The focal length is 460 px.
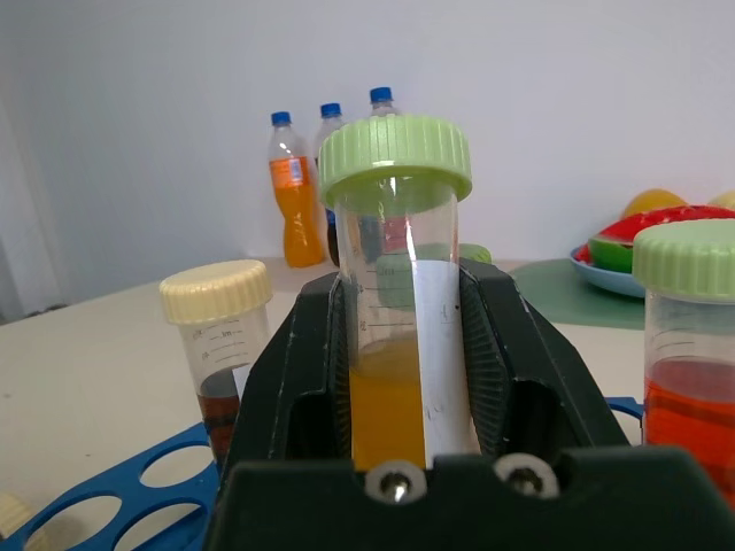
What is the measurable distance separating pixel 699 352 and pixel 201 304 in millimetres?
140

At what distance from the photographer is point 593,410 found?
6.2 cm

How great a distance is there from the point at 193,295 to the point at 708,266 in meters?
0.14

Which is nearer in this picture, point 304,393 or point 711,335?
point 304,393

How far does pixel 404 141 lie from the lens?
80 millimetres

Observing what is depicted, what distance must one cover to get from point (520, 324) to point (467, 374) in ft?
0.06

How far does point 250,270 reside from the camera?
14.2 cm

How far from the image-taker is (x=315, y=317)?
0.08 m

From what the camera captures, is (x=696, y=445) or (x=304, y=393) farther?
(x=696, y=445)

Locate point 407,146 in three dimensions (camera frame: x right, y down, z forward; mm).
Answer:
(8, -22, 79)

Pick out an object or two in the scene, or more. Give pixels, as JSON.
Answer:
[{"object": "yellow test tube", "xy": [396, 333]}]

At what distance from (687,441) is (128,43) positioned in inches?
43.72

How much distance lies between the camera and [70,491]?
164mm

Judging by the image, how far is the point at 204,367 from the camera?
150mm

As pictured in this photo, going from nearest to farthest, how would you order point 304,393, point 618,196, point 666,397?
point 304,393 < point 666,397 < point 618,196

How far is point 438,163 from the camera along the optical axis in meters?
0.08

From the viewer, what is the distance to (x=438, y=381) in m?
0.08

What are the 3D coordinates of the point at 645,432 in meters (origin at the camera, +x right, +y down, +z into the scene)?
(0.088, 0.049, 0.139)
